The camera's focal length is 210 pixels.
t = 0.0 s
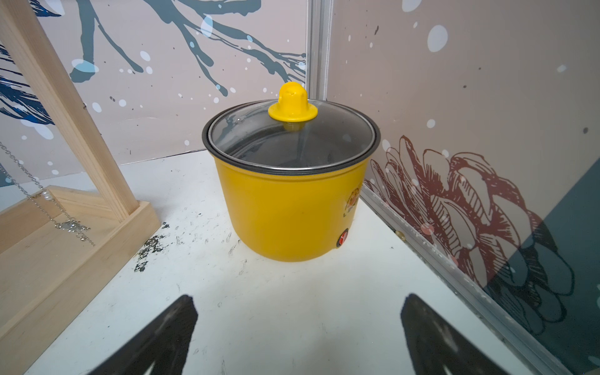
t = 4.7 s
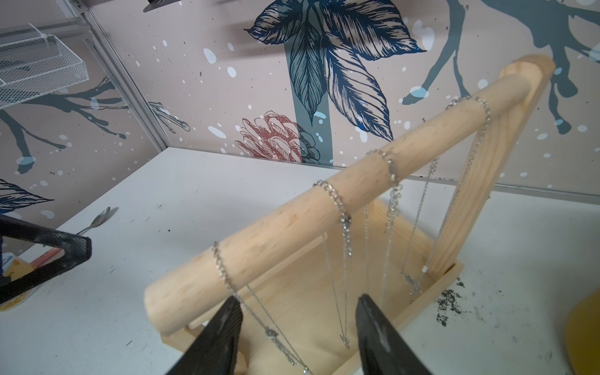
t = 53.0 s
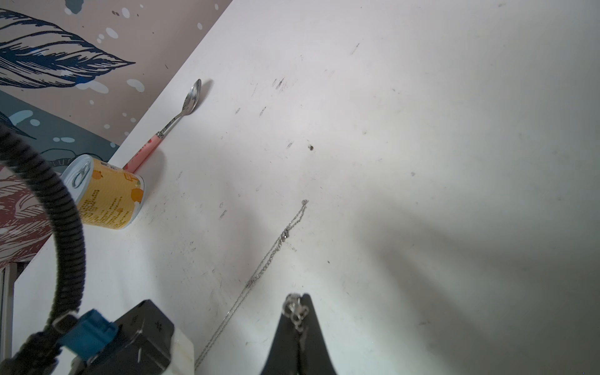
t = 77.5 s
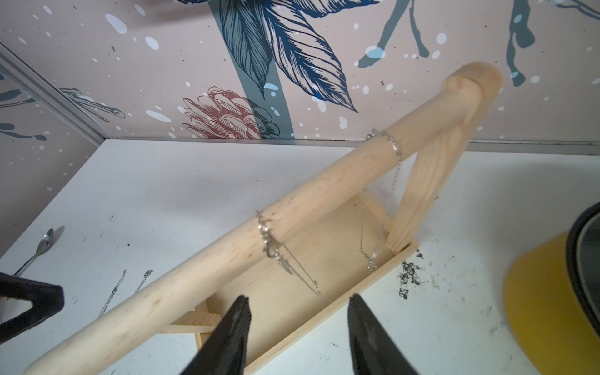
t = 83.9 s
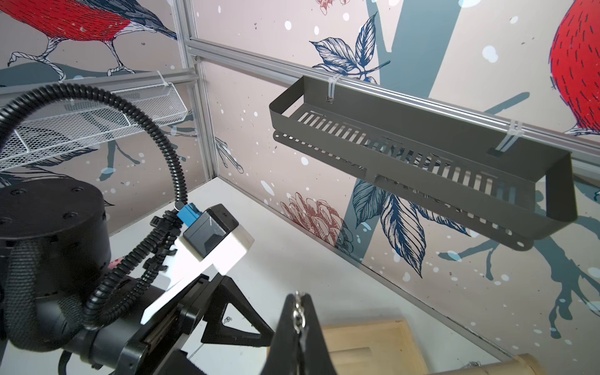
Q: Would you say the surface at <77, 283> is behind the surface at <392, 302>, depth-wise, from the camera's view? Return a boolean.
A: False
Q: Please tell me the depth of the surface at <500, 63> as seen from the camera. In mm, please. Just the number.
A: 305
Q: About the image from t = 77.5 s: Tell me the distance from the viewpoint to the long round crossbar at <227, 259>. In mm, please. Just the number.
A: 95
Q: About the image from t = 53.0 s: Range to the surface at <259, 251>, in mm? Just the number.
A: 185
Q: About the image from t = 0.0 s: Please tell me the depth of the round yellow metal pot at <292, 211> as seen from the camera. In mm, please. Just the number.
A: 178
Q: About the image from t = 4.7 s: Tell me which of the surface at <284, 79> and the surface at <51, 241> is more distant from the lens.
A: surface at <284, 79>
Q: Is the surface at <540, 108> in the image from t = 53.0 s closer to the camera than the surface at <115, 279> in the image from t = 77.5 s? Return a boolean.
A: True
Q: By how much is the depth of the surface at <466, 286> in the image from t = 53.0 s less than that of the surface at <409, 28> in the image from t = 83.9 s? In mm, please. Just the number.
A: 223
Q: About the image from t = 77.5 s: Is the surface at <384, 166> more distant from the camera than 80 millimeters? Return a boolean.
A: True
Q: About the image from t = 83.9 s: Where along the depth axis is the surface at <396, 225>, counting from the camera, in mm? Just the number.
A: 515
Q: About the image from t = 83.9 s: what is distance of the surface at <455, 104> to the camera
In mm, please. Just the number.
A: 324
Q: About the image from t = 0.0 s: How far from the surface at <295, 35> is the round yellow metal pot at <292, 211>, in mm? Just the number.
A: 398
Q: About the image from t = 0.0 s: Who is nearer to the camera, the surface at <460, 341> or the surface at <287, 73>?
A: surface at <460, 341>
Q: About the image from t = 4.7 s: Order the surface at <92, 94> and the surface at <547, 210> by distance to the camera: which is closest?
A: surface at <547, 210>
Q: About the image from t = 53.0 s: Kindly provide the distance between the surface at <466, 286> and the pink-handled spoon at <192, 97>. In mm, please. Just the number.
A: 355
